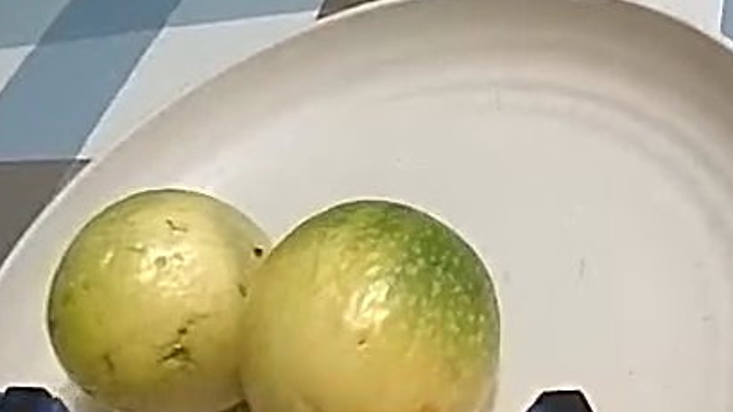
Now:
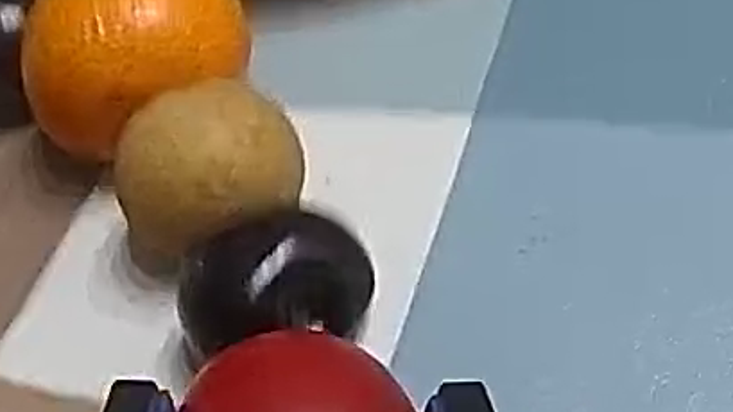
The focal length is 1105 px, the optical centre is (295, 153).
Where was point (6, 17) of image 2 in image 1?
out of view
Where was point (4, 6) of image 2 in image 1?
out of view
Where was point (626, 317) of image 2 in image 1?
out of view
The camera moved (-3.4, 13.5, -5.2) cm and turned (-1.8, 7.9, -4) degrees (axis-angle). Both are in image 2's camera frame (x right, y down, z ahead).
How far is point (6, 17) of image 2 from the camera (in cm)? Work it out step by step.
Match in image 1: out of view, so can't triangulate
Depth ≈ 21.0 cm
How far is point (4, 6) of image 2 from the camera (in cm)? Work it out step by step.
Match in image 1: out of view, so can't triangulate
Depth ≈ 21.1 cm
